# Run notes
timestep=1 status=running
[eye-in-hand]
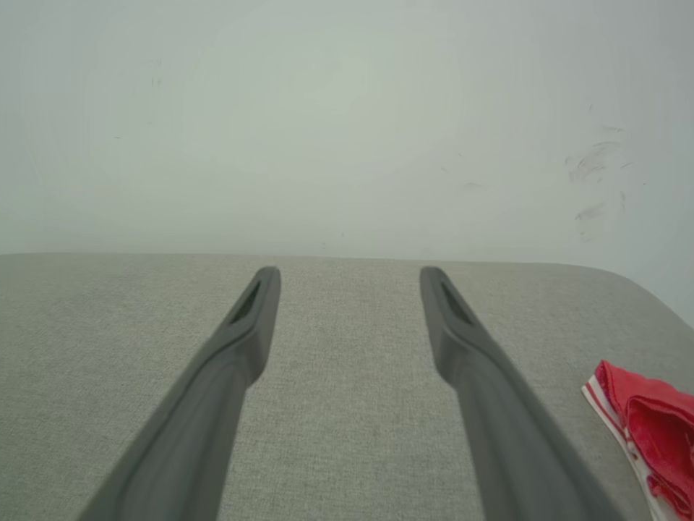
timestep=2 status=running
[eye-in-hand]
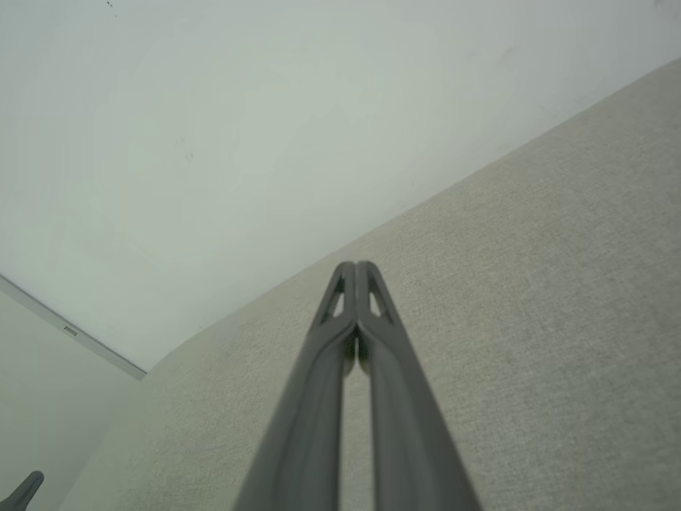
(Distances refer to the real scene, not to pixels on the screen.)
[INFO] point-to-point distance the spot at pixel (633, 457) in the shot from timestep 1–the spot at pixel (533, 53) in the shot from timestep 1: 54 cm
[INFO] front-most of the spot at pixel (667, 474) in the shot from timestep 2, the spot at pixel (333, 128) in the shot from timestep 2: the spot at pixel (667, 474) in the shot from timestep 2
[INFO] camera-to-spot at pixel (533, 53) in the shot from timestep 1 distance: 52 cm
